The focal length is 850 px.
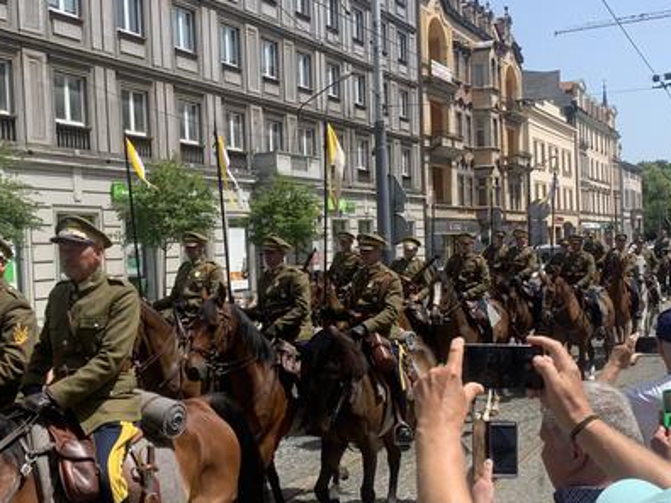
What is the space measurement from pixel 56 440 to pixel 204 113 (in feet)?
85.6

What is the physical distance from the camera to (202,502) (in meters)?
4.88

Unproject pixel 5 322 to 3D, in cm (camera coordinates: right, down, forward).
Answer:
(-215, 46, 541)

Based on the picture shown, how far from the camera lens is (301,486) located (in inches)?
349

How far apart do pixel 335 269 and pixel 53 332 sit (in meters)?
6.88

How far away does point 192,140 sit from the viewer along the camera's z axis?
28669 millimetres

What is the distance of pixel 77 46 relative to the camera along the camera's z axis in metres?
23.8

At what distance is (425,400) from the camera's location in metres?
1.86

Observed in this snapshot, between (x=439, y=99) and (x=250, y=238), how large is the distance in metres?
25.8

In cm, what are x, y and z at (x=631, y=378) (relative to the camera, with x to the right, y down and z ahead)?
(516, 223, 1526)

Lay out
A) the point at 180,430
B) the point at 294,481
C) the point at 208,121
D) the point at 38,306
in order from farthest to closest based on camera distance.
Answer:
the point at 208,121 → the point at 38,306 → the point at 294,481 → the point at 180,430

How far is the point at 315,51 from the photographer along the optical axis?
36916 mm

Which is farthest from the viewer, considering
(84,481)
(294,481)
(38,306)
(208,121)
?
(208,121)

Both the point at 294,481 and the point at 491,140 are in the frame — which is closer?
the point at 294,481

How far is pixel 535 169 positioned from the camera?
6506cm

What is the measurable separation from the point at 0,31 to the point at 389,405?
17.5 metres

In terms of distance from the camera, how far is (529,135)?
6385 cm

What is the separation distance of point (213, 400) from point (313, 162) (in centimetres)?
2936

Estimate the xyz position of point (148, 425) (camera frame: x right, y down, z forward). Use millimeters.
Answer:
(-1016, 947, 4550)

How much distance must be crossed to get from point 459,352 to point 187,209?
19530 millimetres

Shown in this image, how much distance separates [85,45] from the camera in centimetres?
2409

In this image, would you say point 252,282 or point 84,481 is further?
point 252,282
